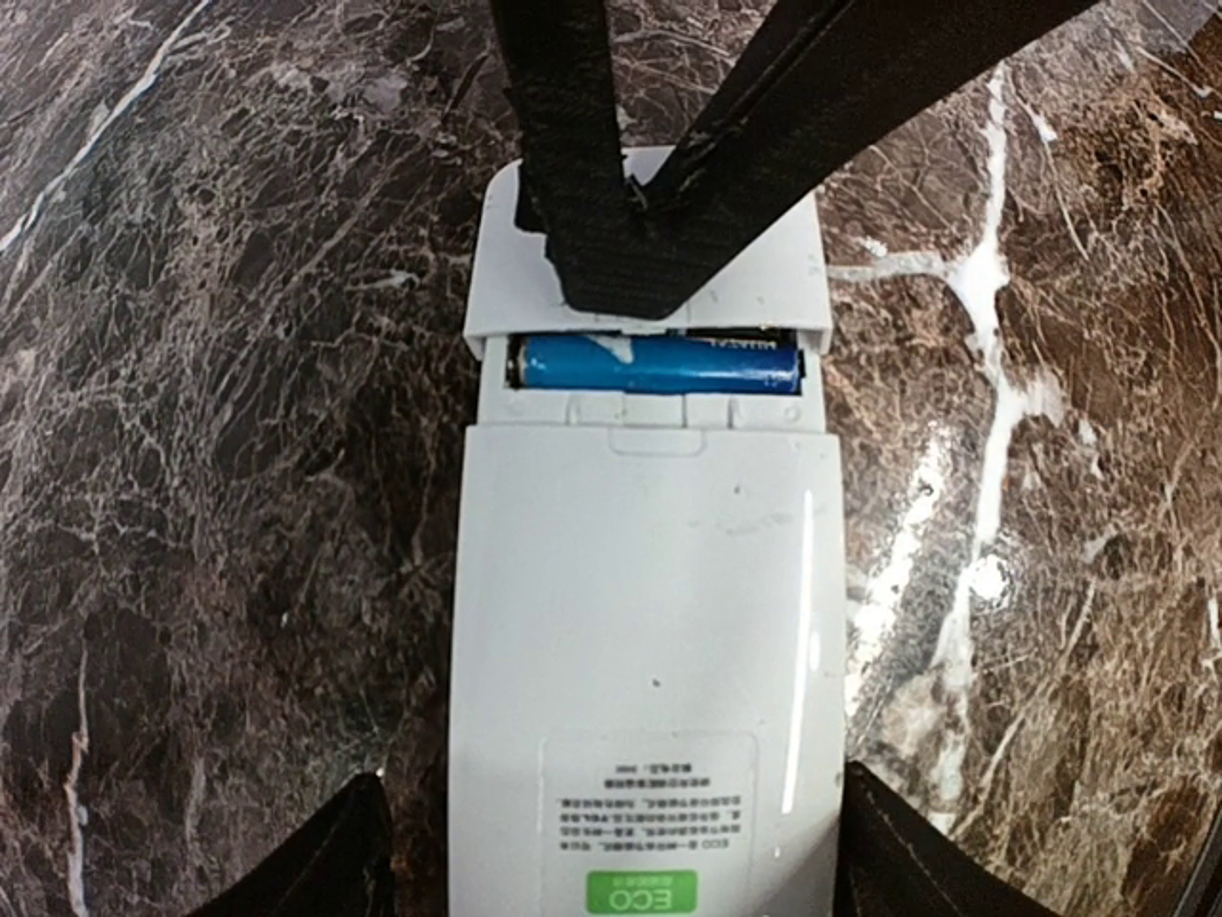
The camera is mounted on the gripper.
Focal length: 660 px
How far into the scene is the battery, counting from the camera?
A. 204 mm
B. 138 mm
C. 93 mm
C
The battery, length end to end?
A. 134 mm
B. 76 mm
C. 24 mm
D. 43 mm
D
